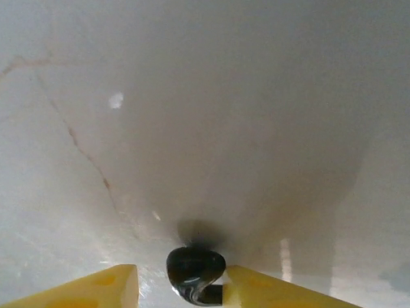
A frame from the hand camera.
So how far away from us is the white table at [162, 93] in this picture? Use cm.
6cm
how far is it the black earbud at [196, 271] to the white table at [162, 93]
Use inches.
2in
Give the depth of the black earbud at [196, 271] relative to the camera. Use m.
0.08m
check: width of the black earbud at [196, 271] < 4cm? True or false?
true
